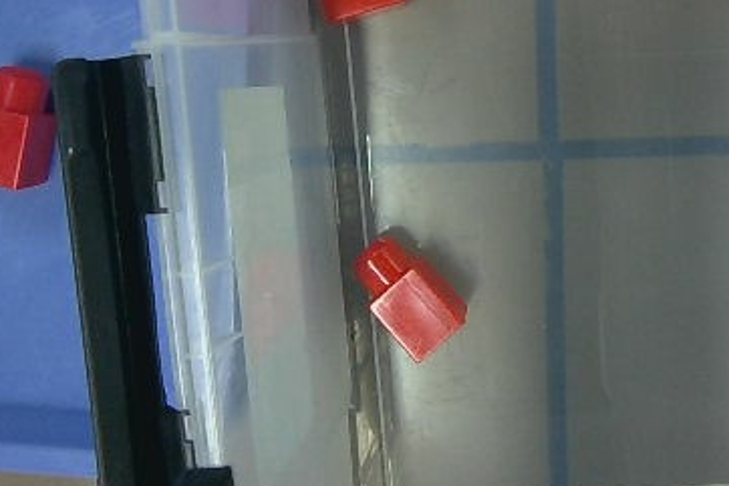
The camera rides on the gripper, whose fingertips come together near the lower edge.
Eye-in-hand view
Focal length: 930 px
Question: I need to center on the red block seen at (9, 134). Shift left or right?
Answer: left

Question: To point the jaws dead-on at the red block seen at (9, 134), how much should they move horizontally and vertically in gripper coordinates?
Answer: left 22.1 cm, then up 3.1 cm

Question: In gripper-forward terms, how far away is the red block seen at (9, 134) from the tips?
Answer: 28.9 cm

